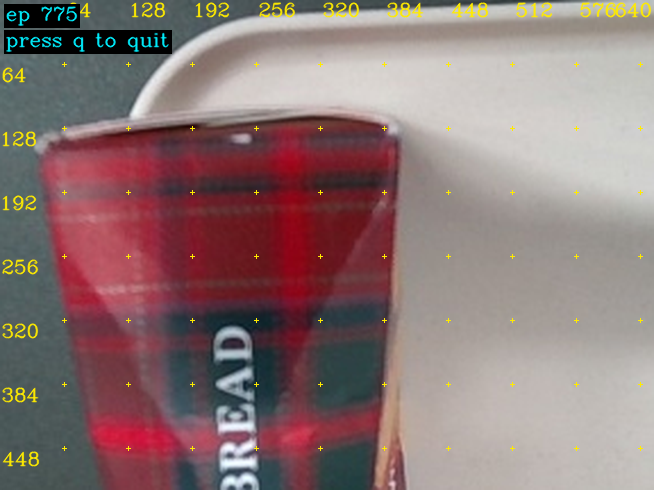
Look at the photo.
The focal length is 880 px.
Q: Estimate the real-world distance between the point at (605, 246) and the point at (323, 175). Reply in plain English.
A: Between the point at (605, 246) and the point at (323, 175), the distance is 12.6 cm.
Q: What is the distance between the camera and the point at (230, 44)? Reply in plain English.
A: The point at (230, 44) lies at roughly 19.8 cm from the camera.
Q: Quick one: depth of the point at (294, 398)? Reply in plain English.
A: The point at (294, 398) sits 9.6 cm from the camera.
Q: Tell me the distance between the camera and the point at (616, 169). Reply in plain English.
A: The distance from the camera to the point at (616, 169) is 20.2 cm.
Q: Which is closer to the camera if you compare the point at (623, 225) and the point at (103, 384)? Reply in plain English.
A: Between the point at (623, 225) and the point at (103, 384), the one more in the foreground is the point at (103, 384).
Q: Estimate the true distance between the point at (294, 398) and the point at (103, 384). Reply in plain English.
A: The vector from the point at (294, 398) to the point at (103, 384) has a length of 2.1 cm.
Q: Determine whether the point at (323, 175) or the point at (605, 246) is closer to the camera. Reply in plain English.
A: In this photo, of the point at (323, 175) and the point at (605, 246), the one closer to the camera is the point at (323, 175).
